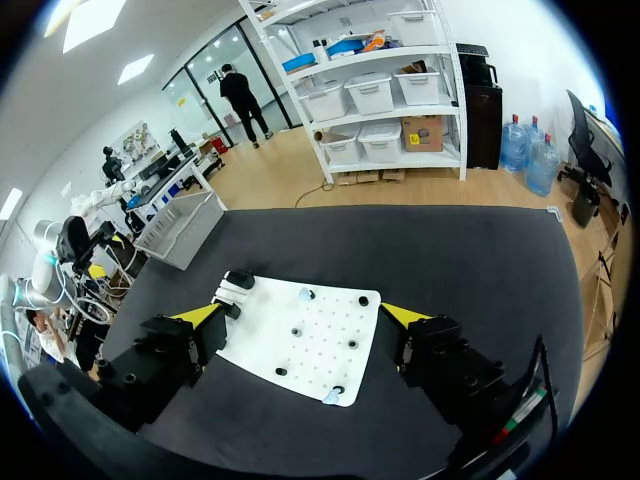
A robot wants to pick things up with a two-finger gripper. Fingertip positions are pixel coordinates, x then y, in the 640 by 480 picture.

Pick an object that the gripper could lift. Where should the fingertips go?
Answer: [[237, 298], [253, 267]]

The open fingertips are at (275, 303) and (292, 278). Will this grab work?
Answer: No

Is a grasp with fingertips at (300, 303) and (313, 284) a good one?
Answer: Yes

